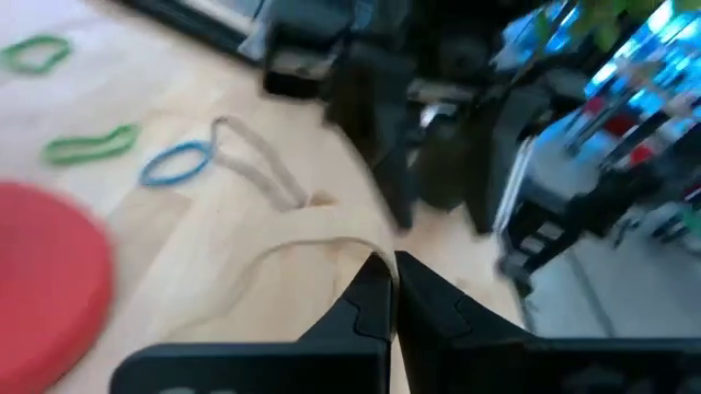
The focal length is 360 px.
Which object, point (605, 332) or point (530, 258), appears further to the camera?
point (605, 332)

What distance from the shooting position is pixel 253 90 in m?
0.484

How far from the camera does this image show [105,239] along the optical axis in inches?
8.87

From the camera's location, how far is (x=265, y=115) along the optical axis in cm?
45.5

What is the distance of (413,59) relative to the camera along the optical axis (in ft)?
0.529

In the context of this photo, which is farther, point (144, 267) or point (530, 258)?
point (530, 258)

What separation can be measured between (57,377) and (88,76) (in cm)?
30.4

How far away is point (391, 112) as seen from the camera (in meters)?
0.163

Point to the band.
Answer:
(318, 224)

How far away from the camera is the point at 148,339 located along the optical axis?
220 millimetres

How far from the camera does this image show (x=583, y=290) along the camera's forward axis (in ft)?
7.579

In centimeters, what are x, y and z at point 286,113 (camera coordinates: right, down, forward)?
(-9.1, -11.9, 48.1)

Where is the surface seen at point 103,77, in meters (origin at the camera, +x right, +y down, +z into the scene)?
(-0.261, -0.130, 0.367)

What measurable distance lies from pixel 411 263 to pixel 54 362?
197 mm

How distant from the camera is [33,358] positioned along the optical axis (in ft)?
0.558

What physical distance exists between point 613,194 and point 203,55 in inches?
27.50

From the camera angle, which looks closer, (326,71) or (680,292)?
(326,71)

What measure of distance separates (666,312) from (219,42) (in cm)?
342.3
